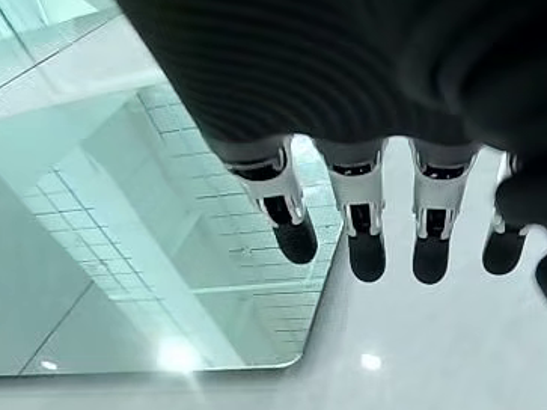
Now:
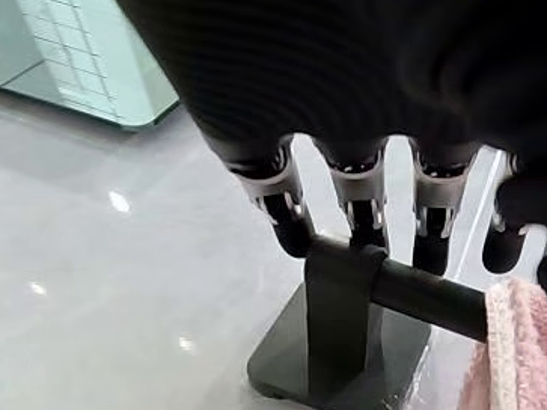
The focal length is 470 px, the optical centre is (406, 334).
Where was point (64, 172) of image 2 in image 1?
out of view
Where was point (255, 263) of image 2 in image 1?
out of view
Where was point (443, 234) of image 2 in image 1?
on the gripper
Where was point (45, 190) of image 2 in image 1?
out of view
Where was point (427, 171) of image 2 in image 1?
on the gripper
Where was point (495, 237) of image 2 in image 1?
on the gripper
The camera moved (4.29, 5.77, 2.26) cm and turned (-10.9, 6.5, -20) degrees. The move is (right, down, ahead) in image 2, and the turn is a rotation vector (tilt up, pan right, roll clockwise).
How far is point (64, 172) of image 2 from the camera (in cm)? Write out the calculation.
Same point in image 1: out of view, so can't triangulate
Depth by eye ≈ 29.0 cm
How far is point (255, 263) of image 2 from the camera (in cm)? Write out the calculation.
Same point in image 1: out of view, so can't triangulate
Depth by eye ≈ 27.2 cm
